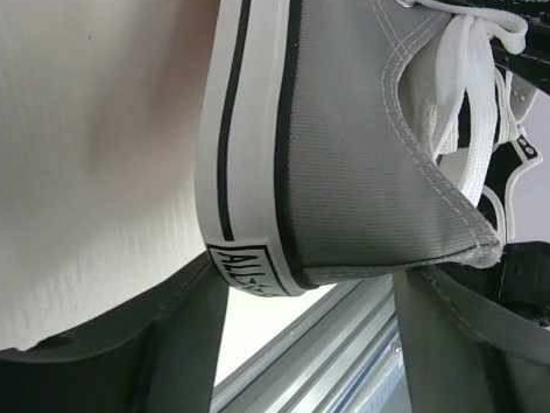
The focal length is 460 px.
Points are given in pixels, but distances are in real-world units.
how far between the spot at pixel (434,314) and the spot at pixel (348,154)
Somewhere around 4.6 centimeters.

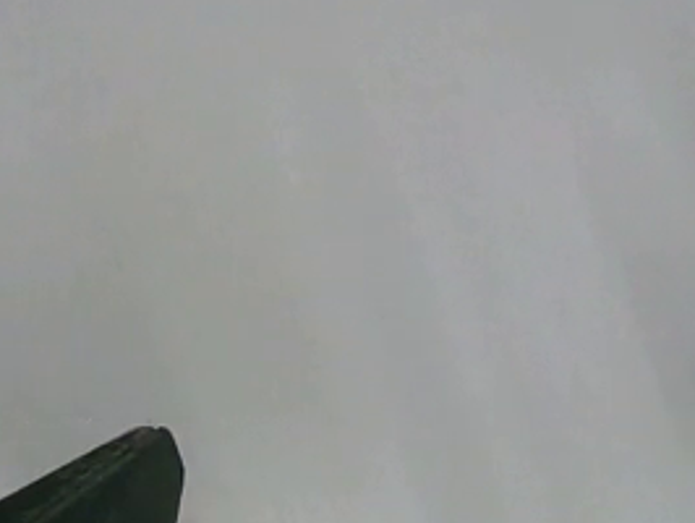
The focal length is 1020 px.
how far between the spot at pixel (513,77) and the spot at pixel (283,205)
Somewhere around 14.0 centimeters.

